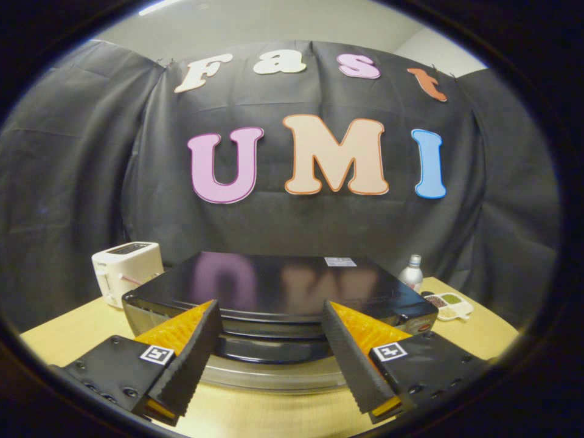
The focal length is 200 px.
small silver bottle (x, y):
412,272
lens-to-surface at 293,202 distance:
65.4 cm
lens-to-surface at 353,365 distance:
6.7 cm
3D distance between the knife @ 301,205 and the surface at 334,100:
can't see any knife
